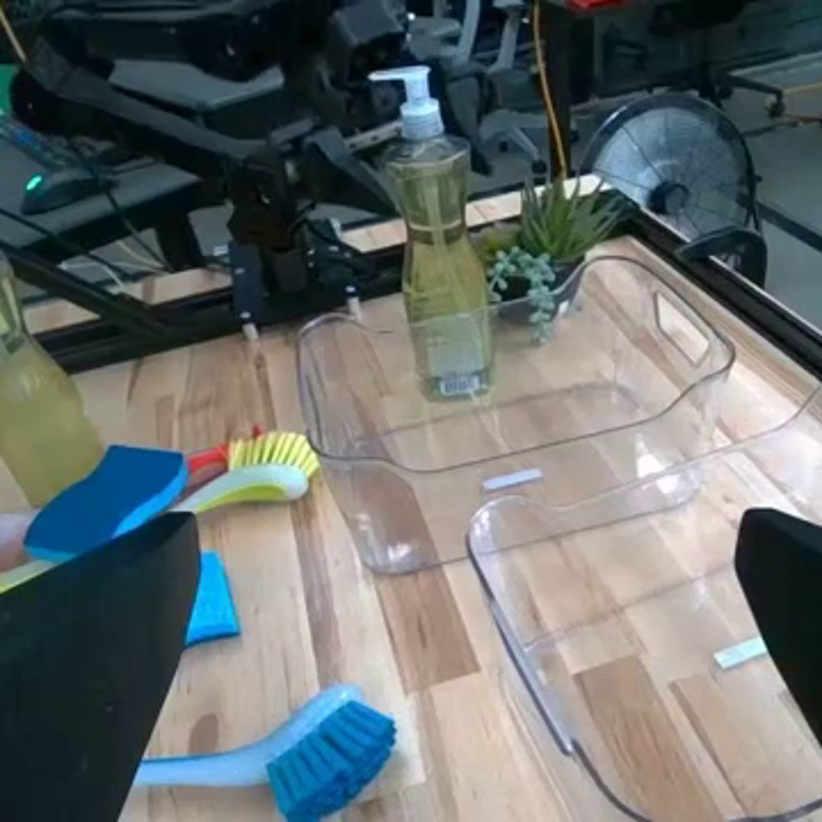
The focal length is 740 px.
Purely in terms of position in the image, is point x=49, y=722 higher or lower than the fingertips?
lower

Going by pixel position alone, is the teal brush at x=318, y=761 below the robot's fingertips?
yes

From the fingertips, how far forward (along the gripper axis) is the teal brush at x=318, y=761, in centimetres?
approximately 16.8 cm

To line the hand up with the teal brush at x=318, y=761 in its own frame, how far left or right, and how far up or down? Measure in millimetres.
55 mm to the left, 217 mm down

